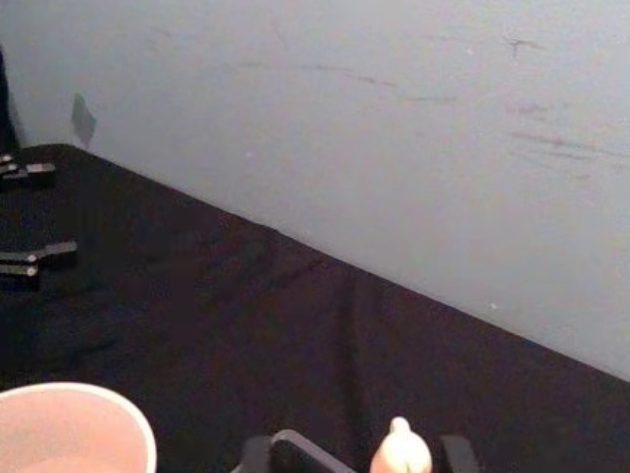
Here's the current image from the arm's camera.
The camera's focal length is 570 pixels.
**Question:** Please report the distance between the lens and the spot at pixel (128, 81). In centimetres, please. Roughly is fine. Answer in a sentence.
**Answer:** The spot at pixel (128, 81) appears at a camera distance of 70 cm.

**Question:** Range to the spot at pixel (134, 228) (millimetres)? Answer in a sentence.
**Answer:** From the viewpoint of this photo, the spot at pixel (134, 228) is 626 mm away.

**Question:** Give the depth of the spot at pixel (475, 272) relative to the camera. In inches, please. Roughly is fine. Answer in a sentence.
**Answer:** The estimated depth of the spot at pixel (475, 272) from the camera is 18 in.

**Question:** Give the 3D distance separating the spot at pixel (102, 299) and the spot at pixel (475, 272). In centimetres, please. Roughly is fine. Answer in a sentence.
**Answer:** Taking depth into account, the spot at pixel (102, 299) and the spot at pixel (475, 272) are 32 cm apart.

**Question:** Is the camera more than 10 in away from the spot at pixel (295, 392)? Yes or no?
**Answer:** yes

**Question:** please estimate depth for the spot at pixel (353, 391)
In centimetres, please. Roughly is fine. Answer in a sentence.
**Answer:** The distance between the lens and the spot at pixel (353, 391) is 40 cm.

